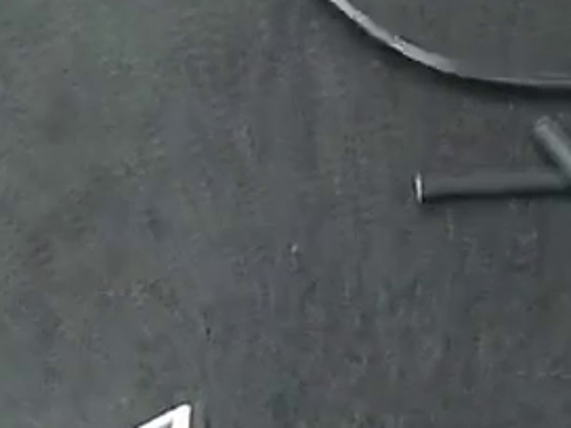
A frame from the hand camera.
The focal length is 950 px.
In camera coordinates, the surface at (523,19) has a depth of 22.7 centimetres.
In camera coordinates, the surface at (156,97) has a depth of 23.2 centimetres.
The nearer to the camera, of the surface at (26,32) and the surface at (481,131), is the surface at (481,131).
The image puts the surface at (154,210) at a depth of 21.6 centimetres.
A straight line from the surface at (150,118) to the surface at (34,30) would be 4.4 centimetres long.
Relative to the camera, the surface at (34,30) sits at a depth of 24.7 centimetres.
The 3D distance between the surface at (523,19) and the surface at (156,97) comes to 8.8 centimetres.
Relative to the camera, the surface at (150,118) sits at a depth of 22.9 centimetres.
